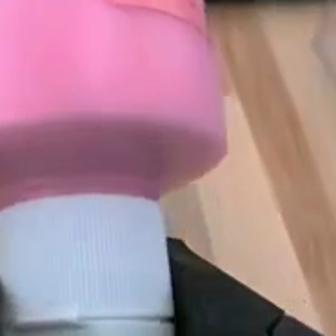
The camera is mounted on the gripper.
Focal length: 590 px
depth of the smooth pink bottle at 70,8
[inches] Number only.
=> 3.6
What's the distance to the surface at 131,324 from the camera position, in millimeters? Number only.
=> 84
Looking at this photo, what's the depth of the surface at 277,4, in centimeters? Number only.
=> 49.8
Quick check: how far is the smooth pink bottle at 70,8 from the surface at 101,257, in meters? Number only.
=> 0.038
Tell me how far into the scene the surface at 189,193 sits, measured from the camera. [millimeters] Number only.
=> 359
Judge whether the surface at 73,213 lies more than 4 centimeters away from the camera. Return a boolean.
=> True
